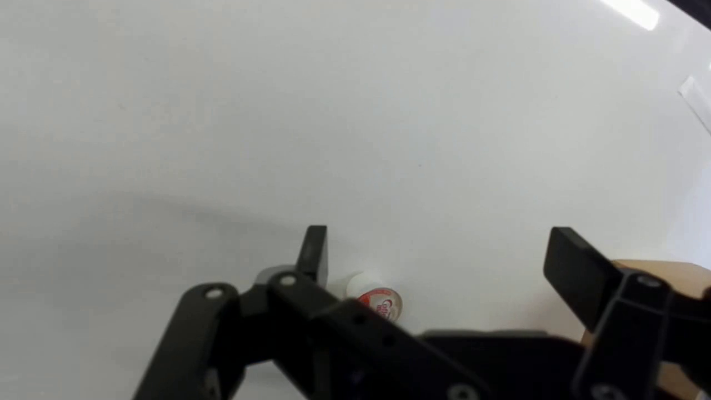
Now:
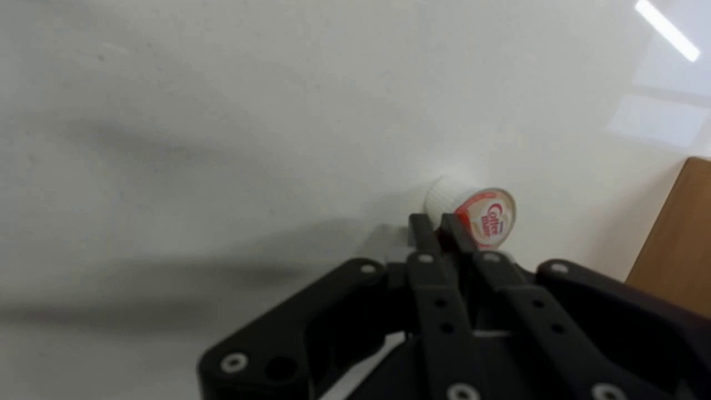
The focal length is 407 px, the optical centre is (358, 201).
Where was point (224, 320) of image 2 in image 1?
hidden
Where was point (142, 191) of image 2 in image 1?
[173, 289]
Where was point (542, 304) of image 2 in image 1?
on the gripper
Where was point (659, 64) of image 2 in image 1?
[549, 195]
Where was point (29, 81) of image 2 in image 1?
[123, 239]
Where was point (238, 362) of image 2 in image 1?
on the gripper
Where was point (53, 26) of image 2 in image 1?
[136, 215]
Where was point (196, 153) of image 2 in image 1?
[202, 269]
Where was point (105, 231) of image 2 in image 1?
[153, 310]
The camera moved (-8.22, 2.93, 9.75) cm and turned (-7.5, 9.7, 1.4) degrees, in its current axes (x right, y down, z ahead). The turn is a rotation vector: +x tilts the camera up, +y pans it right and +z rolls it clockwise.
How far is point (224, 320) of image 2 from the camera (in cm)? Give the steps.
In image 1: hidden, so can't triangulate
Depth by eye ≈ 17.0 cm
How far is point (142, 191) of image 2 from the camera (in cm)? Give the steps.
In image 1: (173, 289)
Lens distortion: small
Without the rotation = (173, 289) rotated by (7.5, -9.7, -1.4) degrees = (89, 246)
Shift in y = 246 − 191 = 55 px
Pixels from centre = 246 − 201 = 45 px
Depth = (focal length × move down − pixels from centre × move ahead) ÷ shift = (407 × 2.93 − 45 × 9.75) ÷ 55 = (1192.51 − 438.75) ÷ 55 = 753.76 ÷ 55 = 13.7 cm
